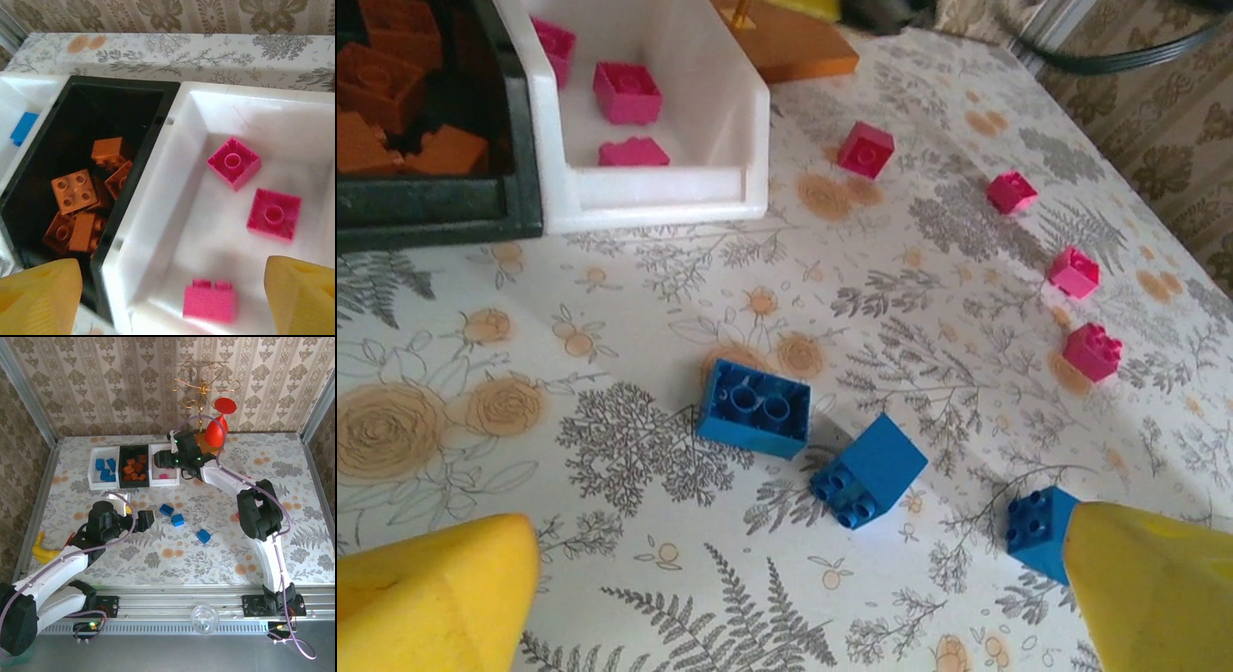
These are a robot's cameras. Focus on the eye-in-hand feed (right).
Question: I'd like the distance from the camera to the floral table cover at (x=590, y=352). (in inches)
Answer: 10 in

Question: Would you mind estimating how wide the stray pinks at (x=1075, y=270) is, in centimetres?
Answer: 4 cm

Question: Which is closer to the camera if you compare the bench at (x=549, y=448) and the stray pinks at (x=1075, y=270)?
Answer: the bench

